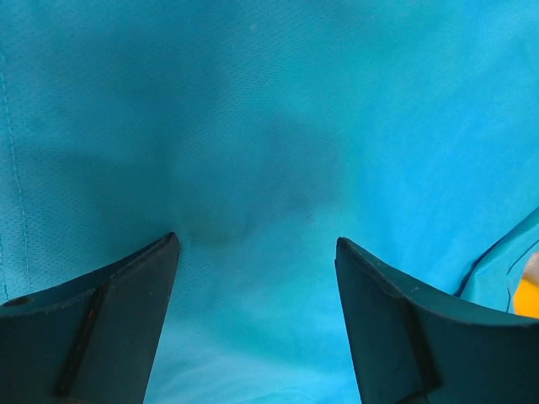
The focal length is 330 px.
Quick check: fingertips to the teal cloth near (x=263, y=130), along the approach axis, how far?
3 centimetres.
